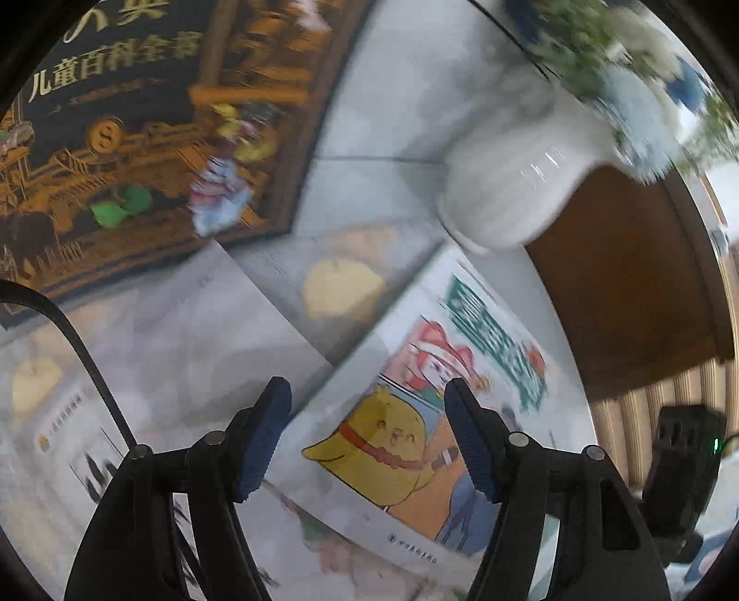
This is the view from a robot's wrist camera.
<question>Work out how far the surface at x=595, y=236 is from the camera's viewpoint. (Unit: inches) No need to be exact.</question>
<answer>9</answer>
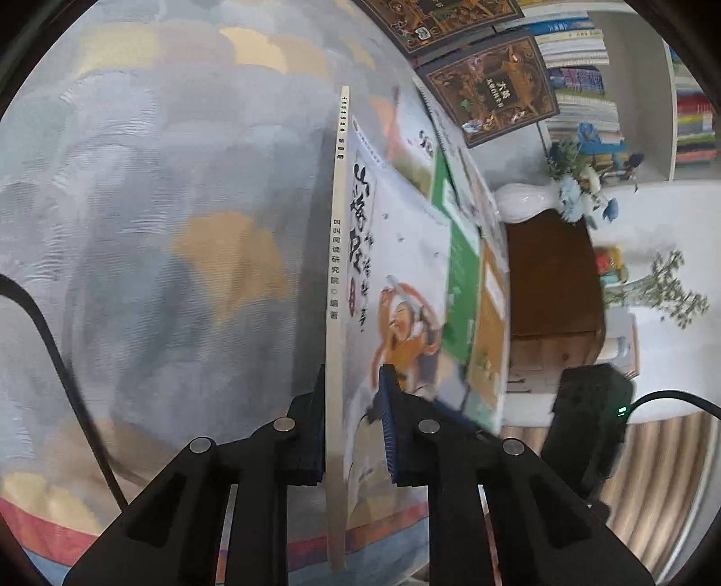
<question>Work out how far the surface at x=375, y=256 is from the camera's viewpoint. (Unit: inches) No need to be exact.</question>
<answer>6</answer>
